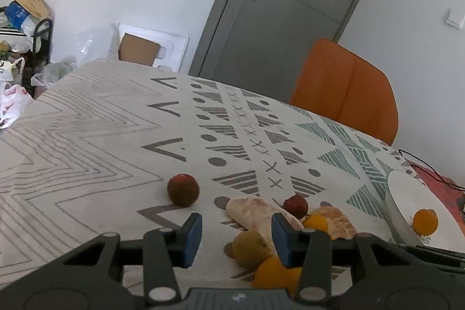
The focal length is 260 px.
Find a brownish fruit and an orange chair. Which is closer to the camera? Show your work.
Brownish fruit: pixel (250, 248), depth ≈ 17.2 cm
Orange chair: pixel (344, 89), depth ≈ 78.6 cm
Comparison: 17.2 < 78.6
Closer: brownish fruit
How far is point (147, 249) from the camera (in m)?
0.083
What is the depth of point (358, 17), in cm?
140.5
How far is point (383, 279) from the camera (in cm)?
5.9
